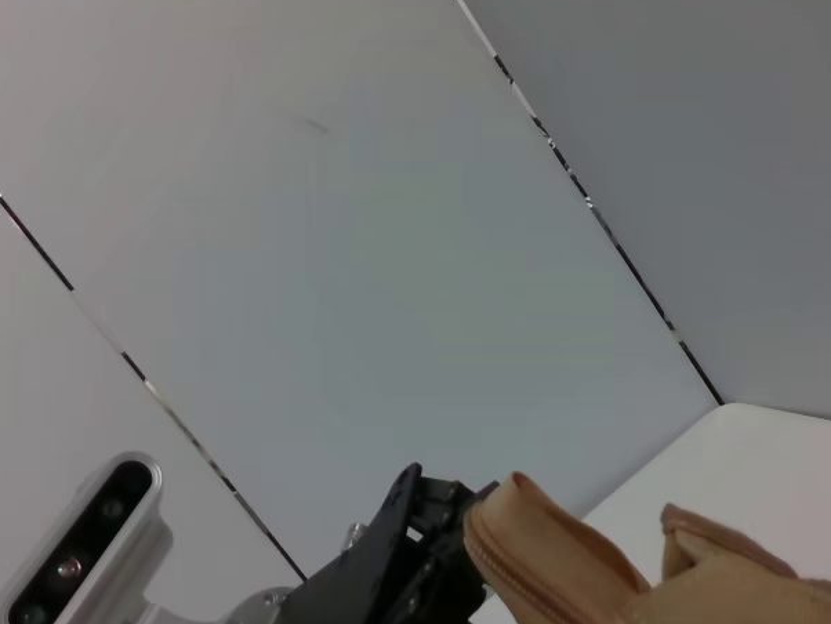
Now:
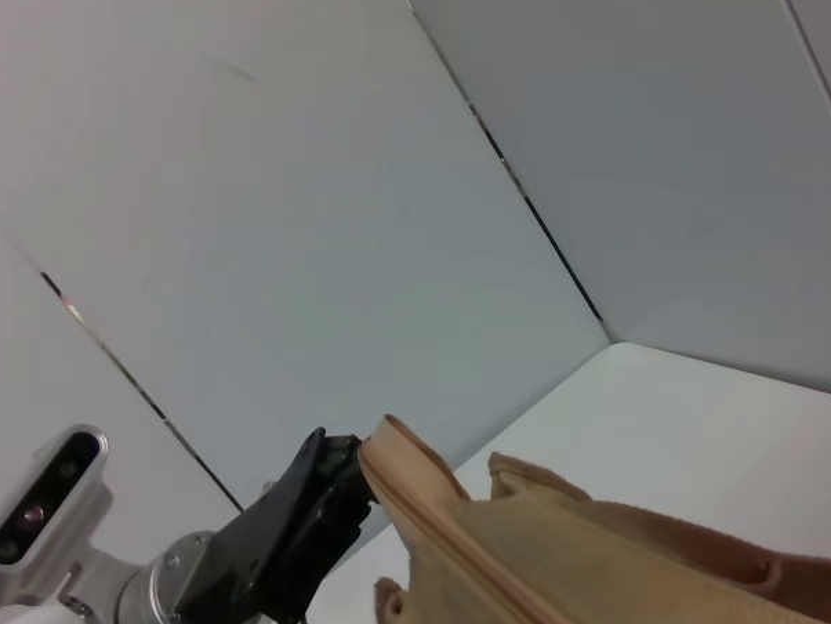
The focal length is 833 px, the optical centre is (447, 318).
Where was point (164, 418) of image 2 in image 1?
[233, 489]
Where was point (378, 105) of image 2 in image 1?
[457, 151]
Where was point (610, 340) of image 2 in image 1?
[718, 400]
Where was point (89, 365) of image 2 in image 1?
[154, 429]
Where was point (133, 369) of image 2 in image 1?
[199, 433]
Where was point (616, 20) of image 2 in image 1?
[727, 21]
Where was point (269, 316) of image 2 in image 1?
[343, 376]
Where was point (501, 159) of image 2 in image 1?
[589, 205]
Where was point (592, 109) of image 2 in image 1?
[697, 132]
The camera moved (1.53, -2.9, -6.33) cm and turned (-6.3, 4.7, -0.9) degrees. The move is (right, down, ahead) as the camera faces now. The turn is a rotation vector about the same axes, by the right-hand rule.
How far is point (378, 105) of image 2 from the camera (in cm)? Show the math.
Same point in image 1: (457, 151)
Lens distortion: small
Without the rotation = (457, 151) rotated by (6.3, -4.7, 0.9) degrees = (391, 52)
Shift in y = 52 − 105 = -53 px
Pixels from centre = 52 − 318 = -266 px
Depth = (focal length × move down − pixels from centre × move ahead) / shift = (833 × (-2.9) − (-266) × (-6.33)) / (-53) = (-2415.7 − 1683.78) / (-53) = -4099.48 / (-53) = 77.3 cm
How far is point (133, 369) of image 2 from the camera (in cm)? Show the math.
Same point in image 1: (199, 433)
Lens distortion: small
Without the rotation = (199, 433) rotated by (6.3, -4.7, 0.9) degrees = (124, 338)
Shift in y = 338 − 369 = -31 px
Pixels from centre = 338 − 318 = 20 px
Depth = (focal length × move down − pixels from centre × move ahead) / shift = (833 × (-2.9) − 20 × (-6.33)) / (-31) = (-2415.7 − (-126.6)) / (-31) = -2289.1 / (-31) = 73.8 cm
